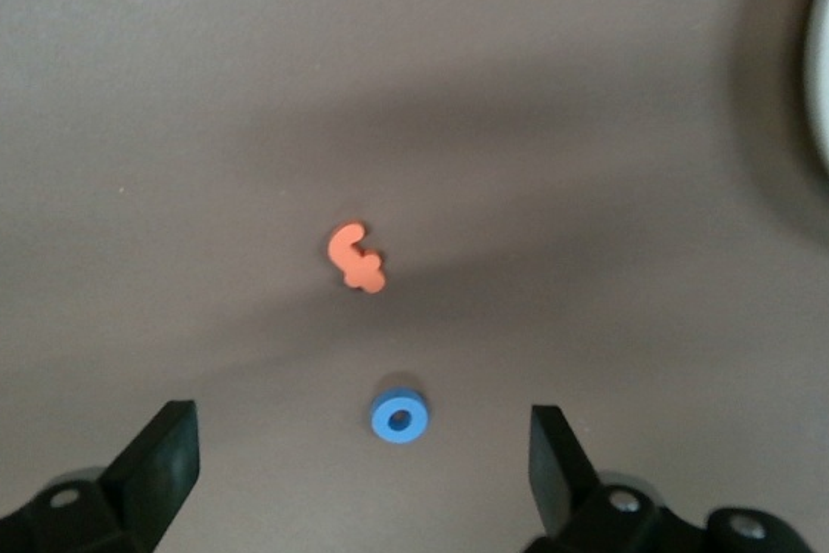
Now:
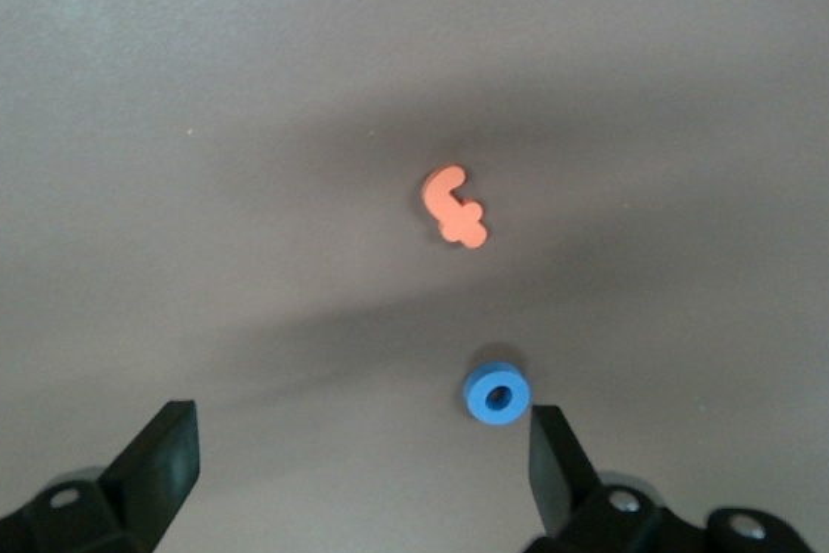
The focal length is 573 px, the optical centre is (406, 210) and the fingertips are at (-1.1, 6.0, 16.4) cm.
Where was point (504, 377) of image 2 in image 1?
[404, 402]
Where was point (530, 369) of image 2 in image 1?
[430, 394]
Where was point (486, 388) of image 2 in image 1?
[388, 411]
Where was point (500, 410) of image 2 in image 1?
[401, 431]
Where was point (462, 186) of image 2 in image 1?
[363, 239]
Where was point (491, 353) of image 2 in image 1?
[394, 380]
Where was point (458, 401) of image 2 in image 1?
[364, 421]
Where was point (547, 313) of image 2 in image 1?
[444, 346]
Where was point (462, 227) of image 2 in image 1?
[363, 276]
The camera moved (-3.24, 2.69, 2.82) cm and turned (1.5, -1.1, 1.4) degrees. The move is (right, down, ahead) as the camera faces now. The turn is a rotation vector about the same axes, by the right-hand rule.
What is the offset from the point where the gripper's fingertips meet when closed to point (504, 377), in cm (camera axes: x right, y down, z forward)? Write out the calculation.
Same point in image 1: (404, 402)
Lens distortion: small
Without the rotation = (404, 402) rotated by (-1.5, 1.1, -1.4) degrees = (420, 419)
Disparity in x = 420 - 504 = -84 px
Pixels from centre = 420 - 406 = 14 px
Depth = (focal length * move right - pixels from centre * move ahead) / disparity = (573 * (-3.24) - 14 * 2.82) / (-84) = (-1856.52 - 39.48) / (-84) = -1896 / (-84) = 22.6 cm
Right of the camera = (x - centre x) * depth / focal length = (504 - 406) * 22.6 / 573 = 3.9 cm
Down from the camera = (y - centre y) * depth / focal length = (377 - 210) * 22.6 / 573 = 6.6 cm
From the fingertips = (right, down, depth) - fingertips = (3.9, 6.6, 22.6) - (-1.1, 6.0, 16.4) = (5.0, 0.6, 6.2) cm
Would the fingertips close on that exact spot? no
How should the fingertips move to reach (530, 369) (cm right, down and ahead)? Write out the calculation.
Same point in image 1: (430, 394)
Lens distortion: small
Without the rotation = (430, 394) rotated by (-1.5, 1.1, -1.4) degrees = (446, 410)
Disparity in x = 446 - 530 = -84 px
Pixels from centre = 446 - 406 = 40 px
Depth = (focal length * move right - pixels from centre * move ahead) / disparity = (573 * (-3.24) - 40 * 2.82) / (-84) = (-1856.52 - 112.8) / (-84) = -1969.32 / (-84) = 23.4 cm
Right of the camera = (x - centre x) * depth / focal length = (530 - 406) * 23.4 / 573 = 5.1 cm
Down from the camera = (y - centre y) * depth / focal length = (369 - 210) * 23.4 / 573 = 6.5 cm
From the fingertips = (right, down, depth) - fingertips = (5.1, 6.5, 23.4) - (-1.1, 6.0, 16.4) = (6.2, 0.5, 7.0) cm
Would the fingertips close on that exact spot? no
